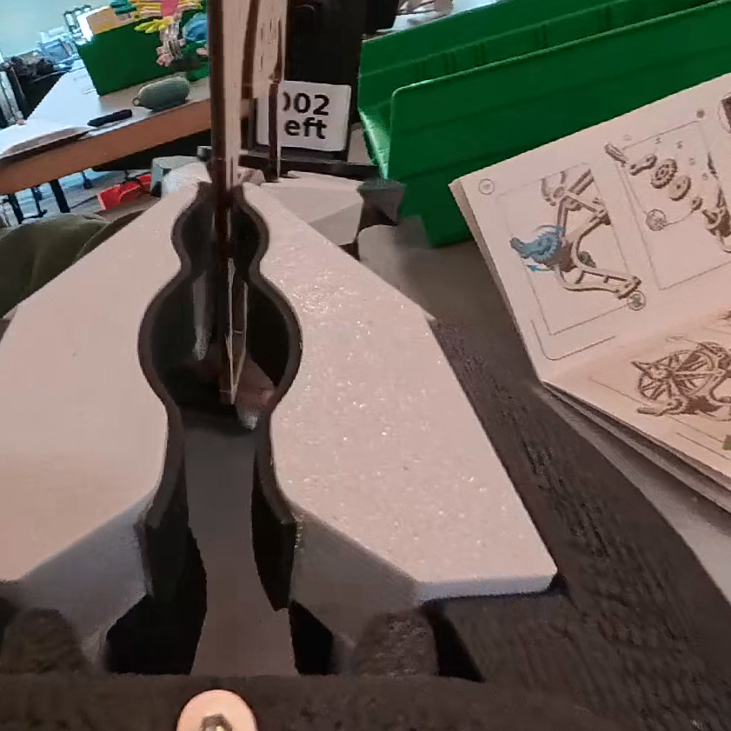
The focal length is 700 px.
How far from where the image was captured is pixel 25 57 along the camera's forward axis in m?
3.811

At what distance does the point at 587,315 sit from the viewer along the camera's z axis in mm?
303

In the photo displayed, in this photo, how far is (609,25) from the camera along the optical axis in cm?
54.7

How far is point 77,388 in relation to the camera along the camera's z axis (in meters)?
0.082

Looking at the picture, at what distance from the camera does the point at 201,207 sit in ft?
0.382

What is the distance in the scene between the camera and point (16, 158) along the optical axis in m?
0.654

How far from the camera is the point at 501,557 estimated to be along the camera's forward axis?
7.4 cm

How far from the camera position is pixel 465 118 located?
0.381 m

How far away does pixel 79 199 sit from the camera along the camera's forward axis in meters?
2.485

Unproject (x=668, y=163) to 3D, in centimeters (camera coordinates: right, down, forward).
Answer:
(11.9, -8.6, 30.5)

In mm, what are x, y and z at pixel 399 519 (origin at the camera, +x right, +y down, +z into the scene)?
(2, 14, 75)
